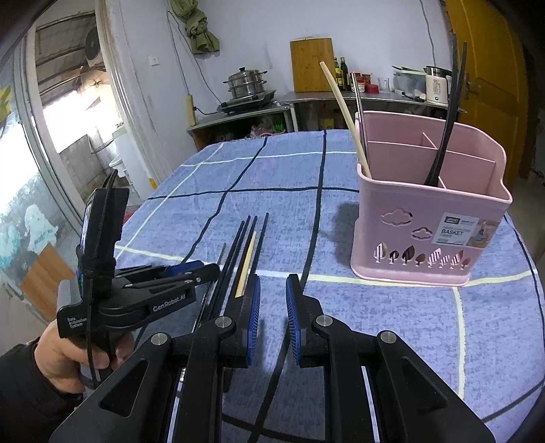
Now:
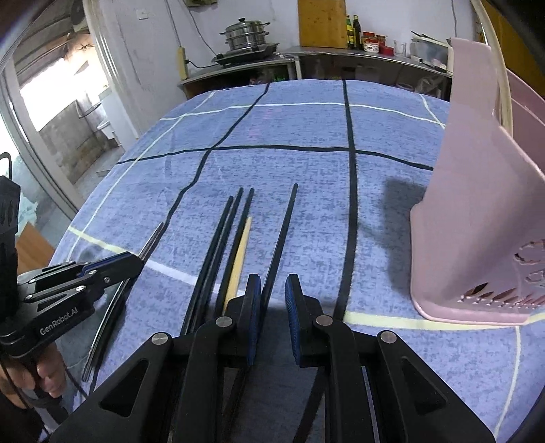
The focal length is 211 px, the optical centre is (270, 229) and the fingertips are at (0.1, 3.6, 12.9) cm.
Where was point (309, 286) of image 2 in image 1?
[287, 264]
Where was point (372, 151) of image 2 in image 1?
[334, 186]
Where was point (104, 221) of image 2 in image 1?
[147, 239]
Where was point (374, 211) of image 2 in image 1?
[329, 223]
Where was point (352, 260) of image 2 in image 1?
[313, 249]
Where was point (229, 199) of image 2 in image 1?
[241, 222]
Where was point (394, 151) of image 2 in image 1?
[350, 185]
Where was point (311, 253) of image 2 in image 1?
[290, 248]
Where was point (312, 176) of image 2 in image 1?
[293, 206]
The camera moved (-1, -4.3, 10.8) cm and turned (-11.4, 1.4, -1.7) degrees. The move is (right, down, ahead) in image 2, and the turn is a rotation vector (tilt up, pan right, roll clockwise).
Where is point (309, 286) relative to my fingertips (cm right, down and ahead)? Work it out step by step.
Match in image 1: (287, 264)
Lens distortion: small
Without the rotation = (287, 264) rotated by (11.4, -1.4, 1.7) degrees = (281, 222)
Disparity in y = 222 − 286 = -64 px
Pixels from centre = 222 − 229 = -7 px
Depth = (focal length × move down − pixels from centre × move ahead) ÷ disparity = (211 × (-4.3) − (-7) × 10.8) ÷ (-64) = (-907.3 − (-75.6)) ÷ (-64) = -831.7 ÷ (-64) = 13.0 cm
Right of the camera ≈ 2.5 cm
Down from the camera ≈ 3.7 cm
From the fingertips = (right, down, depth) − fingertips = (2.5, 3.7, 13.0) − (0.1, 3.6, 12.9) = (2.4, 0.1, 0.1) cm
Between the fingers? maybe
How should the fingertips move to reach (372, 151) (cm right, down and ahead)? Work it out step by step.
Match in image 1: (334, 186)
Lens distortion: too large to triangulate
Estimated depth ≈ 19.0 cm
Right of the camera ≈ 10.6 cm
Down from the camera ≈ -8.2 cm
From the fingertips = (right, down, depth) − fingertips = (10.6, -8.2, 19.0) − (0.1, 3.6, 12.9) = (10.5, -11.8, 6.1) cm
Between the fingers? no
